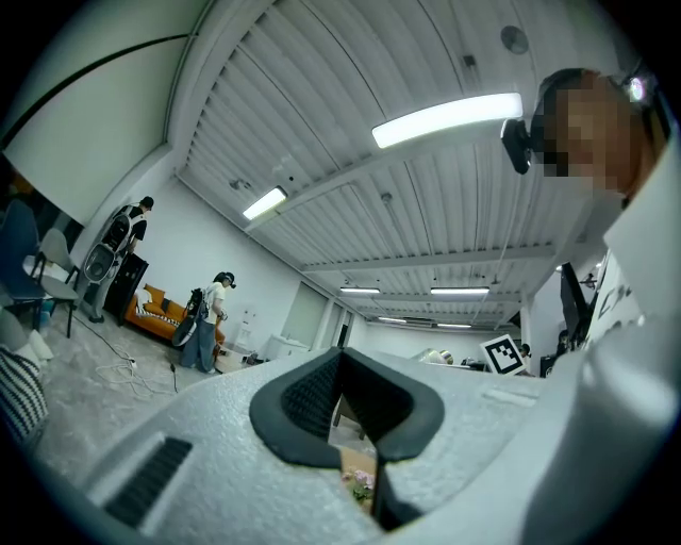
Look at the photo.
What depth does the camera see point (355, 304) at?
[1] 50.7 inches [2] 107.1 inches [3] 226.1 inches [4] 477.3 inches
[3] 226.1 inches
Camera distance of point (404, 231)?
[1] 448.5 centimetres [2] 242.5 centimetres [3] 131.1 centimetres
[2] 242.5 centimetres
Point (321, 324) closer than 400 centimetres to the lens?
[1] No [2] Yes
[1] No
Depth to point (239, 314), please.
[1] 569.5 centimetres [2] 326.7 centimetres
[2] 326.7 centimetres
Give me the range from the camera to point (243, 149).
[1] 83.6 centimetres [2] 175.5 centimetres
[2] 175.5 centimetres
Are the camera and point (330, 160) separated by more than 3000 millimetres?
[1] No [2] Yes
[1] No
